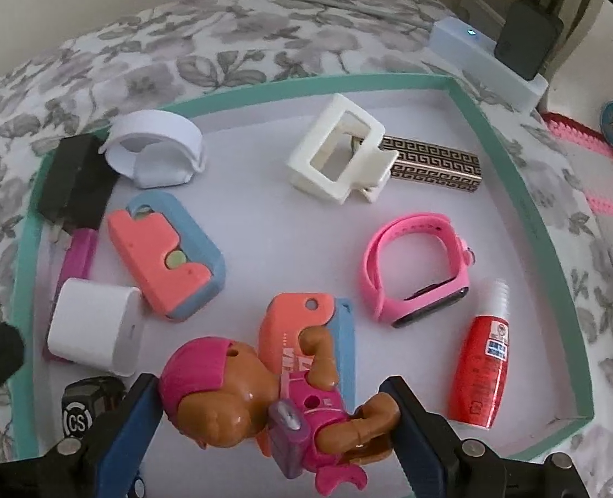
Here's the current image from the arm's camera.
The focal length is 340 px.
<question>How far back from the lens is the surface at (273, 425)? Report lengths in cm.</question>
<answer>8.8 cm</answer>
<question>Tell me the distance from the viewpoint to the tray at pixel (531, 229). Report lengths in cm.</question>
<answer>16.3 cm</answer>
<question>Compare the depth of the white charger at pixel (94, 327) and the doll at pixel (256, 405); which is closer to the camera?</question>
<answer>the doll</answer>
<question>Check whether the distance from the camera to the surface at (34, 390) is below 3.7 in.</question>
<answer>no</answer>
